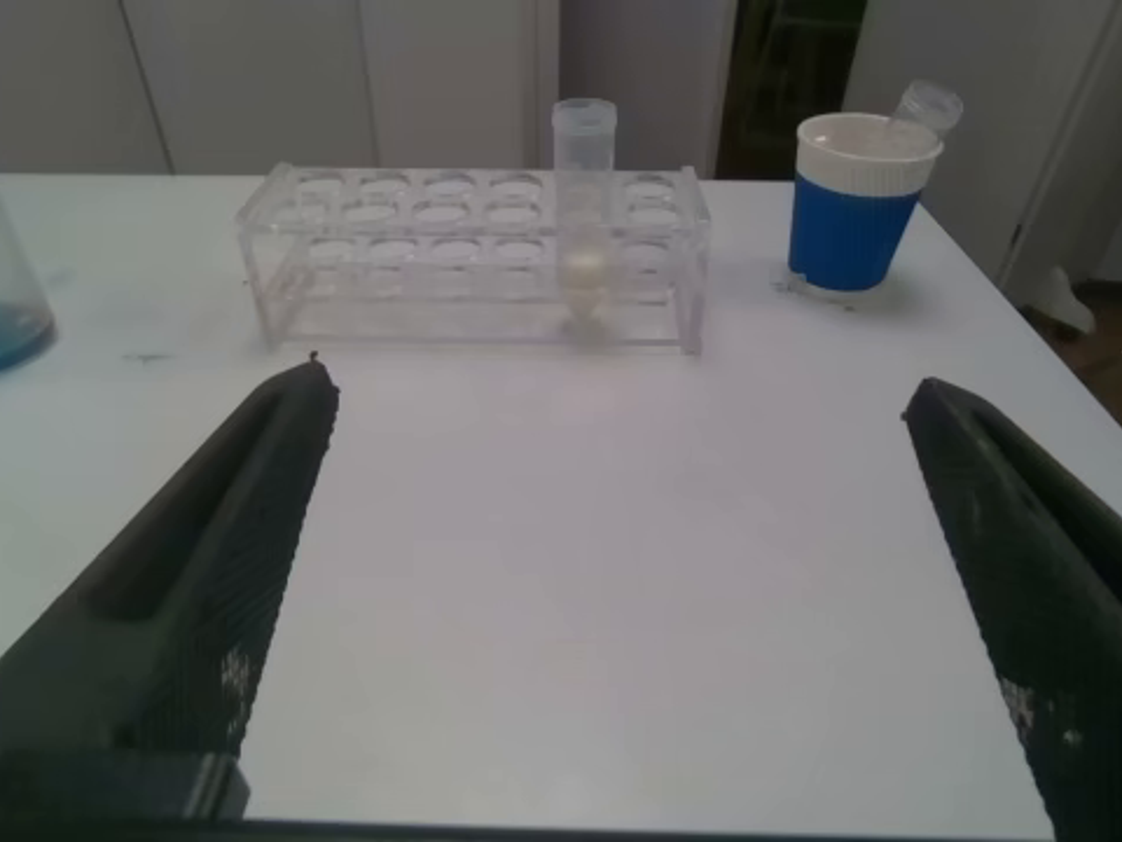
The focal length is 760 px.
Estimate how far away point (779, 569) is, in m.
0.30
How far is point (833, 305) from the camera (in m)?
0.45
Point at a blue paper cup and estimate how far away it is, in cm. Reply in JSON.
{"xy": [868, 160], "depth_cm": 39.3}
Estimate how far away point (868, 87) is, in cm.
142.5
